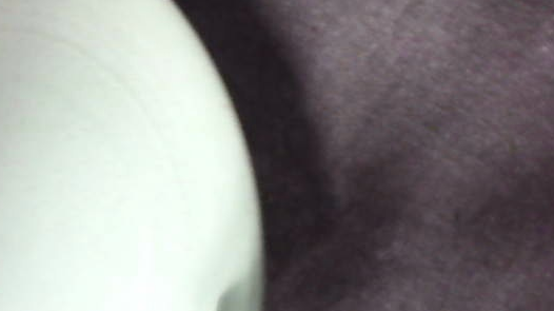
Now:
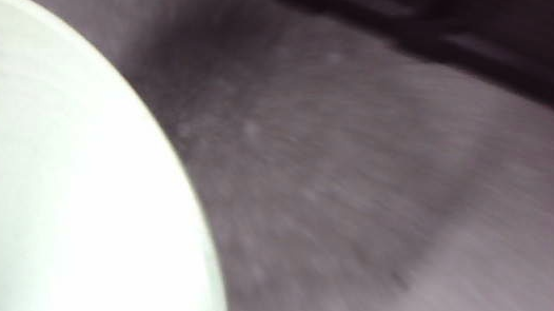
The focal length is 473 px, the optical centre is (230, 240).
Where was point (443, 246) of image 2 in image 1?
out of view
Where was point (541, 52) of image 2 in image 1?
out of view
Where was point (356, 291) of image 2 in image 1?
out of view
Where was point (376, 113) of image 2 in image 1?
out of view
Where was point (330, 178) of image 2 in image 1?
out of view
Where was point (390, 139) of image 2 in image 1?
out of view
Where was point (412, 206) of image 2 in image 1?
out of view
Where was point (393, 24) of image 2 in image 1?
out of view
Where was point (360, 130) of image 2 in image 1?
out of view
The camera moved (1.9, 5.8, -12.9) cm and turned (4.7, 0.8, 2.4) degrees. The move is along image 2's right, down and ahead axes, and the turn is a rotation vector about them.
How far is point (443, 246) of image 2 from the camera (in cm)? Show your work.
Match in image 1: out of view, so can't triangulate
Depth ≈ 23.7 cm
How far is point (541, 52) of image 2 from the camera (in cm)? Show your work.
Match in image 1: out of view, so can't triangulate
Depth ≈ 20.3 cm
